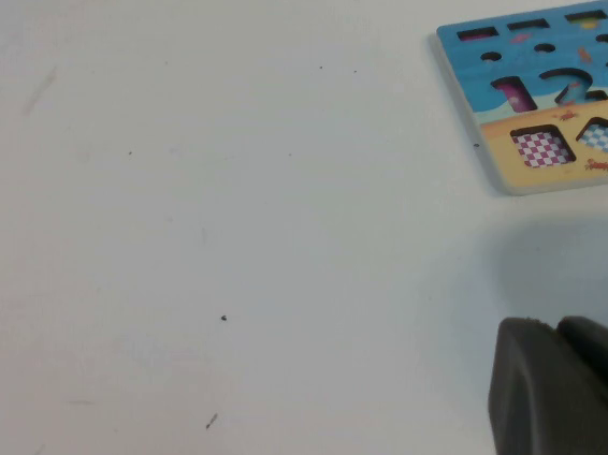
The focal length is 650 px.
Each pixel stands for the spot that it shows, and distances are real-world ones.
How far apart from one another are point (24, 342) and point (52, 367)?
0.022 meters

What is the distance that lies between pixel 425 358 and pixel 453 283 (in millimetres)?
40

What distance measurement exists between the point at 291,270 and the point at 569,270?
0.128 meters

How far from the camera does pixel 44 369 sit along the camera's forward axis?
0.296 metres

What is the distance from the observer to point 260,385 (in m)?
0.280

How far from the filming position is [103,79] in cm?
46.3

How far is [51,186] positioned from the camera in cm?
38.3

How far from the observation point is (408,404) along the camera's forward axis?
0.268m

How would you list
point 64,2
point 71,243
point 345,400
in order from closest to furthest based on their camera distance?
point 345,400 < point 71,243 < point 64,2

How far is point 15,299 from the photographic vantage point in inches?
12.83

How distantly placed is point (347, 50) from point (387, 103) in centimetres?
7.2

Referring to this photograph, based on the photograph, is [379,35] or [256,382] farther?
[379,35]

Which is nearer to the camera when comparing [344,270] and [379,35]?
[344,270]

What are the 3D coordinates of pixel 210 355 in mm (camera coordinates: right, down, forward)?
(-42, 57, 292)

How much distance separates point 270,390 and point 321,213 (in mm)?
100

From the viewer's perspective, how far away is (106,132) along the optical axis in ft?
1.357

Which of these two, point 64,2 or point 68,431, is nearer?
point 68,431

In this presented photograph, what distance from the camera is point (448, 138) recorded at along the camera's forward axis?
1.202ft

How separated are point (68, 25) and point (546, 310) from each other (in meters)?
0.439

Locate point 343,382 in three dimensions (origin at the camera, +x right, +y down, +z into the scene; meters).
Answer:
(0.017, 0.066, 0.277)

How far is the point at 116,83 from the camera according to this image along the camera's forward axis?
45.8cm

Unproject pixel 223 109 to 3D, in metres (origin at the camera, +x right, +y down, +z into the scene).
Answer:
(-0.051, -0.075, 0.414)

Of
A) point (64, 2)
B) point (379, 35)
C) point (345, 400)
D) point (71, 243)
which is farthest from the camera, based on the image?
point (64, 2)
